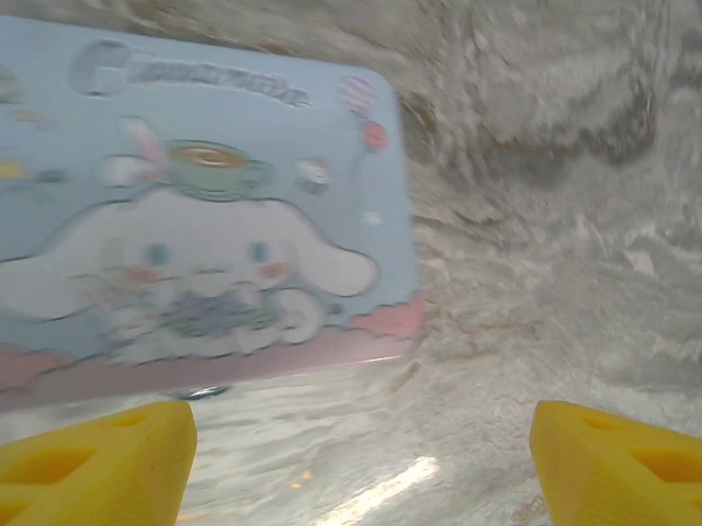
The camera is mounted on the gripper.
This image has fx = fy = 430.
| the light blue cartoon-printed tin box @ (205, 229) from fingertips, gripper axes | left: 56 mm, then up: 16 mm, then forward: 76 mm |
